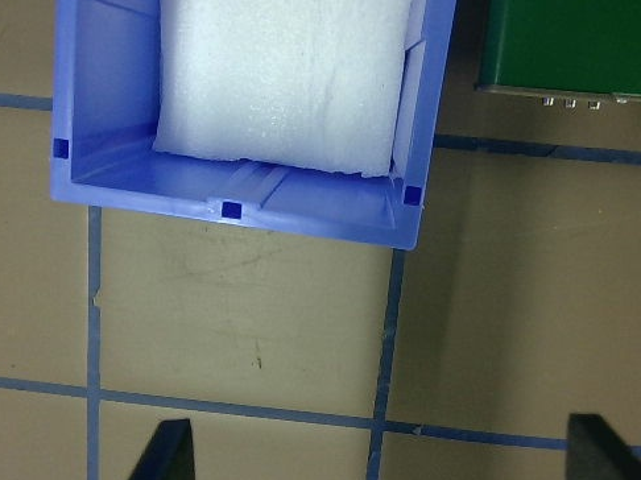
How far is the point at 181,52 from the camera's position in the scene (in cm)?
42.6

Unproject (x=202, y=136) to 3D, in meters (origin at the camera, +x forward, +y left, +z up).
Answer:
(0.440, 0.084, 0.074)

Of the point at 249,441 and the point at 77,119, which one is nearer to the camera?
the point at 77,119

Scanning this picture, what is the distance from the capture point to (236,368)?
52.8 centimetres

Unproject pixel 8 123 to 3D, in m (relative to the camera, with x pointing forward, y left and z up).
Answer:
(0.482, 0.243, 0.091)

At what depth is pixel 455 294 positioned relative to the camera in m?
0.494

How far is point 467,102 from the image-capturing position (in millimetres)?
449

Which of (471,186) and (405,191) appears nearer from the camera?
(405,191)

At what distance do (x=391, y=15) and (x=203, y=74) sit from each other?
0.136 metres

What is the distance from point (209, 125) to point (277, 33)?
0.265 feet

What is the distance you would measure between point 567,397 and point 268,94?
34.6cm

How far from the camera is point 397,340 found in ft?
1.671

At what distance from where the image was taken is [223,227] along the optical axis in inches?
19.40

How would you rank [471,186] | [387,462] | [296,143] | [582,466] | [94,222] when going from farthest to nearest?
[387,462]
[94,222]
[471,186]
[296,143]
[582,466]

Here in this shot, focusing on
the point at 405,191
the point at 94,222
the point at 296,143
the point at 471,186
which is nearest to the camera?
the point at 405,191

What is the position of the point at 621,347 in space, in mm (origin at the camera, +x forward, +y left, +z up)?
(496, -243, -87)

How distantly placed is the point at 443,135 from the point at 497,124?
0.040 m

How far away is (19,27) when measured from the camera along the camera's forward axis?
45.9cm

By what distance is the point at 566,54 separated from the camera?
369 millimetres

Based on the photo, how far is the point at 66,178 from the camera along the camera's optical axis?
0.342 metres

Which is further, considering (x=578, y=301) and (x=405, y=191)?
(x=578, y=301)

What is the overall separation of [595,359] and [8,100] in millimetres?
508

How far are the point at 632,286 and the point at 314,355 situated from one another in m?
0.260
